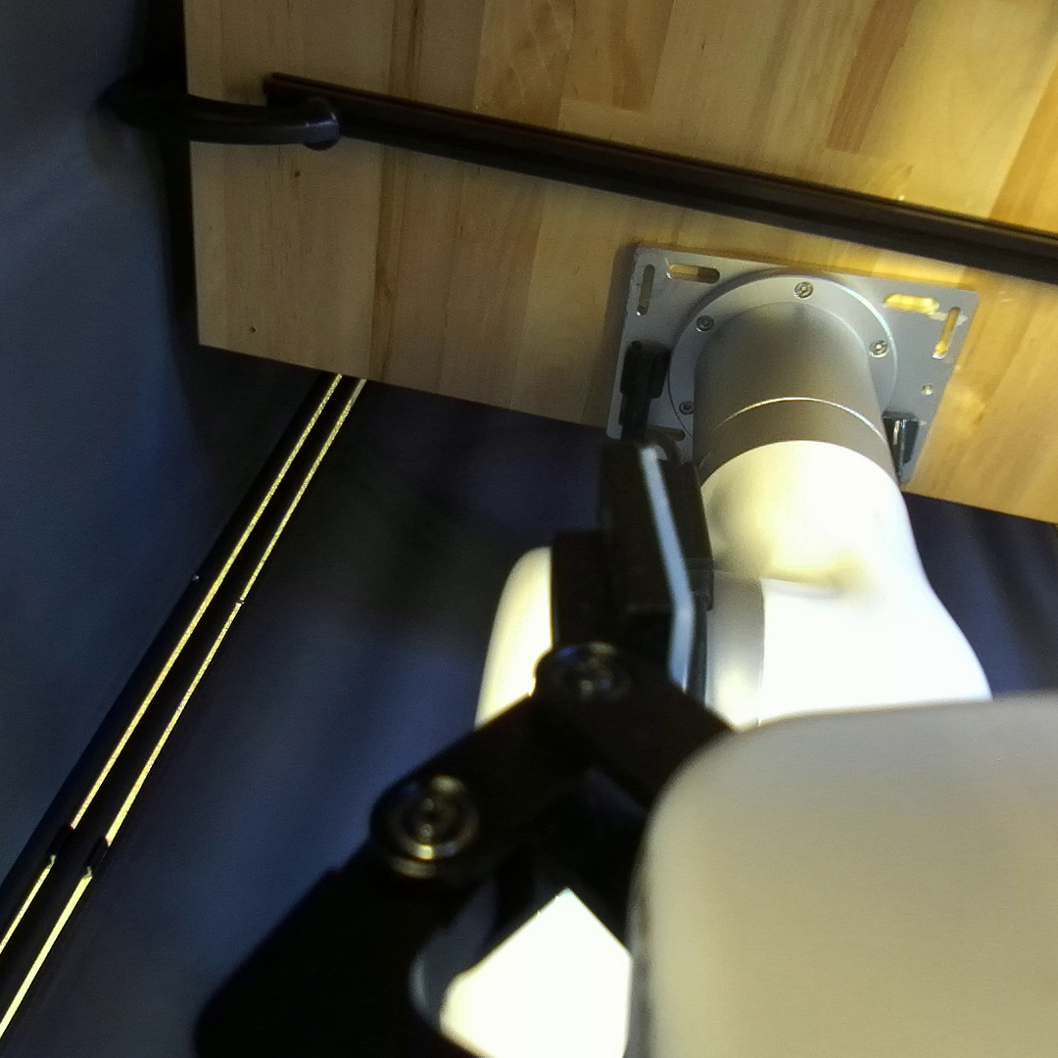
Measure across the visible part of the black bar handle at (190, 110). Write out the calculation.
True size ≈ 11.9 cm
Edges: (102, 99), (340, 131)
Size in pixels = √((340 - 102)² + (131 - 99)²) = 240 px
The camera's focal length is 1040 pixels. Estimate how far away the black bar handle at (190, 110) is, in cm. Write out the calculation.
Distance = focal length · true size / size in pixels = 1040 · 11.9 / 240 = 51.6 cm
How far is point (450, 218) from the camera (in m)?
0.569
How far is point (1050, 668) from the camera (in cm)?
72.2
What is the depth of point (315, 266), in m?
0.598
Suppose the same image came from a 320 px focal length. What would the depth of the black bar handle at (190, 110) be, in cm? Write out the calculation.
Distance = focal length · true size / size in pixels = 320 · 11.9 / 240 = 15.9 cm
